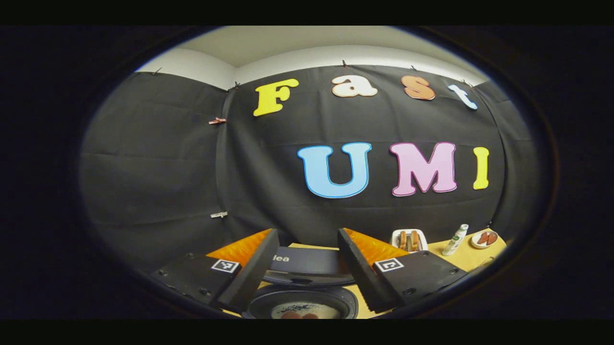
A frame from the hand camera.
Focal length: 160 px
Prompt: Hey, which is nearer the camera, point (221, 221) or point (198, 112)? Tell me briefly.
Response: point (198, 112)

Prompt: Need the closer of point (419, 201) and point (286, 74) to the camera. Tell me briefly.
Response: Point (419, 201), by the look of it.

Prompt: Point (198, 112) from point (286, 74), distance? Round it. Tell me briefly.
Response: roughly 61 cm

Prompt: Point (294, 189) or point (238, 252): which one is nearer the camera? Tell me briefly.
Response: Closer: point (238, 252)

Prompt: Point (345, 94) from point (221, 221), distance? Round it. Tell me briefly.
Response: approx 113 cm

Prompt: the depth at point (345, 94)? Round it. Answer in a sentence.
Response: It's 64 cm away.

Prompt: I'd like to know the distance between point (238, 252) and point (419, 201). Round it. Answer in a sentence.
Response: I get 79 cm.

